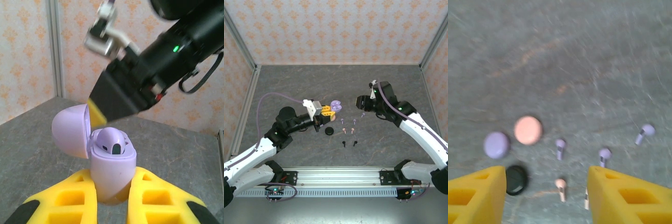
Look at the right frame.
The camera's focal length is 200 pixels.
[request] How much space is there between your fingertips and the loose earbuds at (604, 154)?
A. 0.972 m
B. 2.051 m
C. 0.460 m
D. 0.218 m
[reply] D
